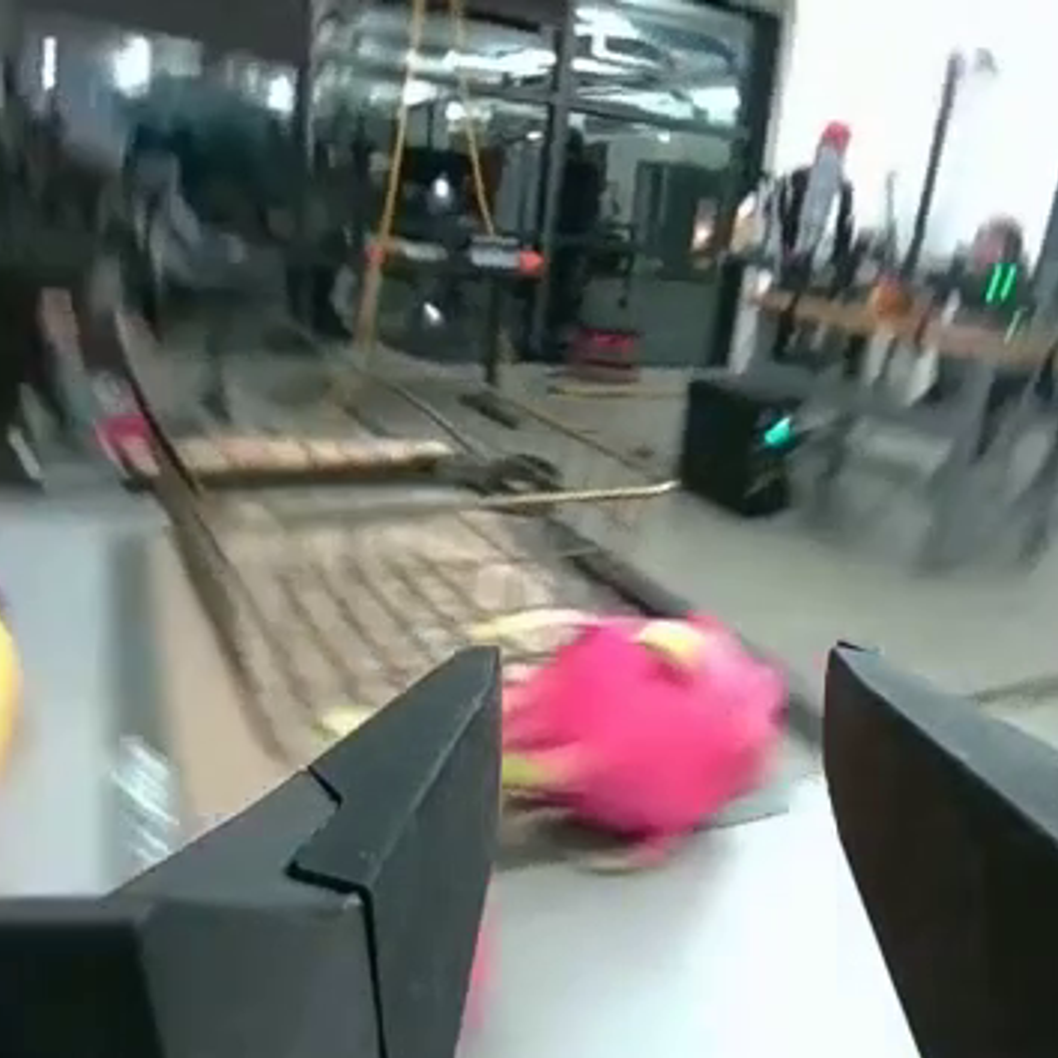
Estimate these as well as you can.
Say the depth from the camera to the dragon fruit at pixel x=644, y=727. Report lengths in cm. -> Maybe 36.3 cm.
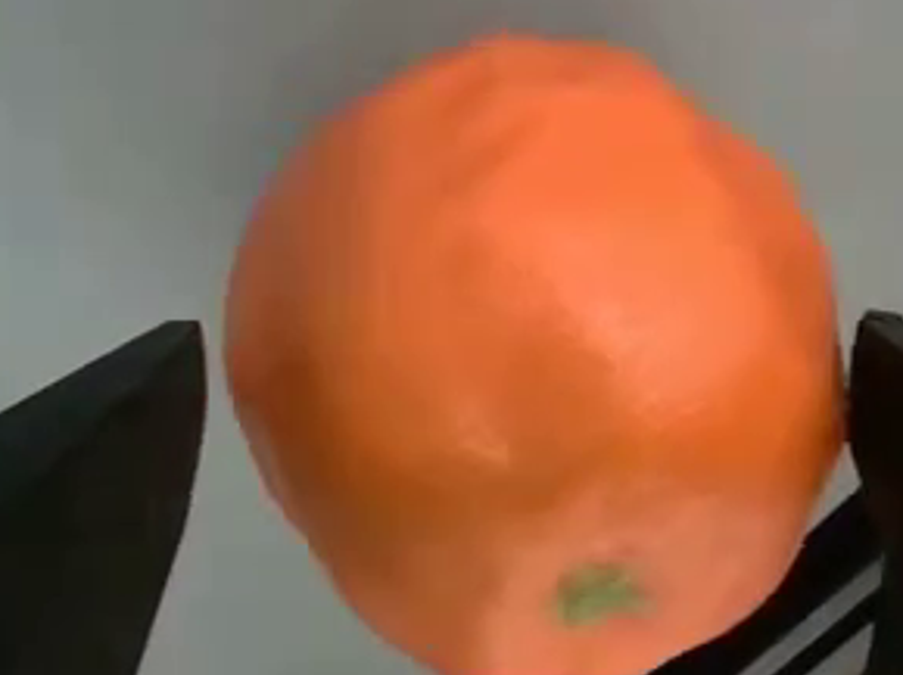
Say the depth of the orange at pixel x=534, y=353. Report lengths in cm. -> Maybe 8.3 cm.
